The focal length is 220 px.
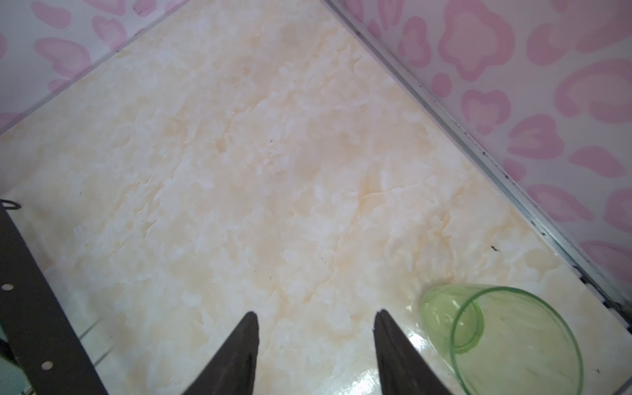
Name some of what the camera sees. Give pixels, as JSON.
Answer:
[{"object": "yellow-green cup", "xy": [506, 338]}]

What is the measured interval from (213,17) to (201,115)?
0.535ft

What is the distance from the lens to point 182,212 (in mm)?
292

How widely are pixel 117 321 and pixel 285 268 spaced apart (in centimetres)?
21.7

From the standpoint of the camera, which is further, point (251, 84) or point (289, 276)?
point (251, 84)

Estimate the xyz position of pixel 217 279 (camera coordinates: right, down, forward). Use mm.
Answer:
(-119, 93, 270)

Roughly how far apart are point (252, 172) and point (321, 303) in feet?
0.57

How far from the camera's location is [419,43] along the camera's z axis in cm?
31.2

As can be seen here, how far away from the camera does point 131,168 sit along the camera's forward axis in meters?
0.31

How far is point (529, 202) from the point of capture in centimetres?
30.0

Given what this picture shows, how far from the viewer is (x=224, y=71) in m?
0.33

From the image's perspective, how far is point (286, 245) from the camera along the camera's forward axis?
27.1cm

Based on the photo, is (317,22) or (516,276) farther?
(317,22)

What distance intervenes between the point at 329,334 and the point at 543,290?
23.4cm

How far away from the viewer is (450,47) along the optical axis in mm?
280

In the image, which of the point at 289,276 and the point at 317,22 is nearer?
the point at 289,276

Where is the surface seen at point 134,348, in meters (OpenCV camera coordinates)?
(-0.215, 0.167, 0.263)

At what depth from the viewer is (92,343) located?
268mm
